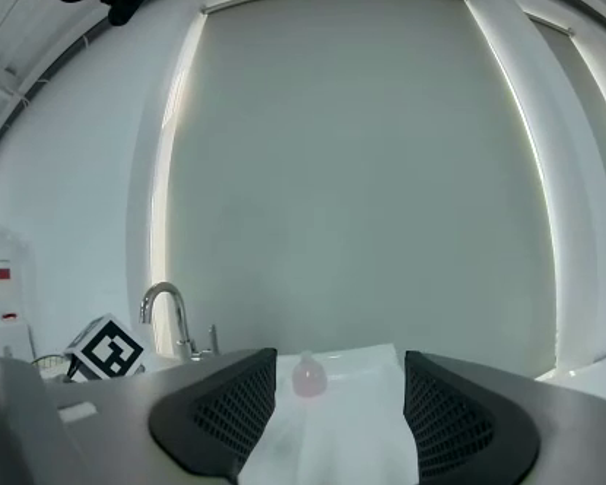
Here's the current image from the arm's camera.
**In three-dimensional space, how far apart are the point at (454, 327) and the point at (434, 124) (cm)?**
72.6 centimetres

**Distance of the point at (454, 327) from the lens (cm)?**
58.6 centimetres

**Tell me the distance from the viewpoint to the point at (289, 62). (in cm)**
78.0 centimetres

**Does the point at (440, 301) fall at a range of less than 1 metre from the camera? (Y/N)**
Y

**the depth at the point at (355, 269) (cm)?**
65.8 centimetres

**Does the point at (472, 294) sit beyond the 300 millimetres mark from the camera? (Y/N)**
Y

